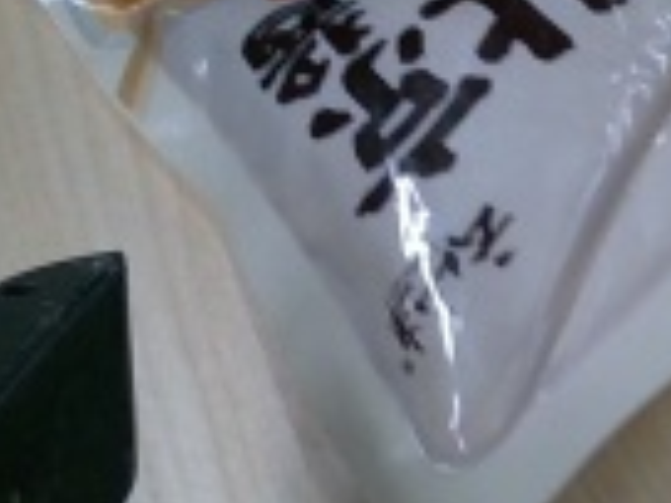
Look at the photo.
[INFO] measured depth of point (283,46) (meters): 0.13
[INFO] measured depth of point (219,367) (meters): 0.14
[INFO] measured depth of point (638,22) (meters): 0.11
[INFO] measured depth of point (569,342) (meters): 0.11
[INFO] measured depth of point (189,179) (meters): 0.14
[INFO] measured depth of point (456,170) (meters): 0.11
